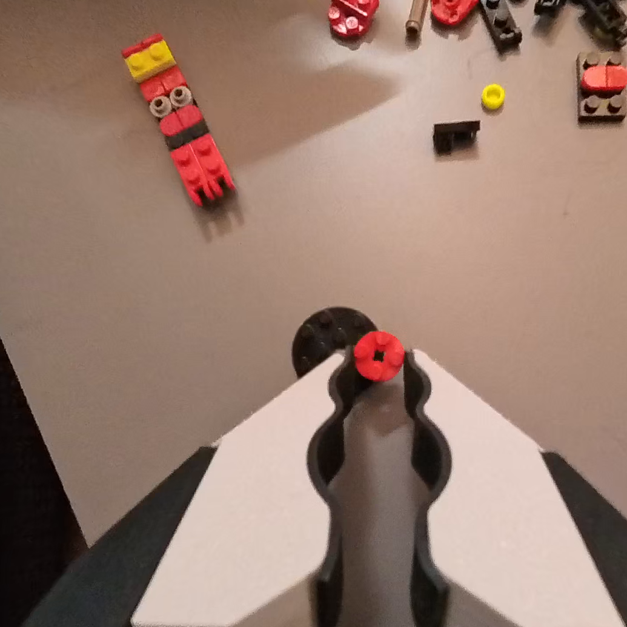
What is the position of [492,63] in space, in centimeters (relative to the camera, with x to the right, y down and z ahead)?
(6.8, -9.0, 19.1)

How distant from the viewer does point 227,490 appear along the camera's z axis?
0.083 metres

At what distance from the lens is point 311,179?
19.2 cm

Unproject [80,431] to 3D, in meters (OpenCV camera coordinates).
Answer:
(-0.081, 0.044, 0.183)

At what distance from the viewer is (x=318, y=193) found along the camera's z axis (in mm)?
191

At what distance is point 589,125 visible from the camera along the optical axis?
0.583 ft

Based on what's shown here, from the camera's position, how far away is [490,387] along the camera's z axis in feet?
0.524

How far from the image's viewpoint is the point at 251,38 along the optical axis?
0.212 metres

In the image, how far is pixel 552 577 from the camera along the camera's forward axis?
60 millimetres

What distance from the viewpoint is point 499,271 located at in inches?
6.69

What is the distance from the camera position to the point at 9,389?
0.659 feet

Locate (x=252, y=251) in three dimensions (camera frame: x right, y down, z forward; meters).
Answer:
(-0.020, -0.020, 0.190)
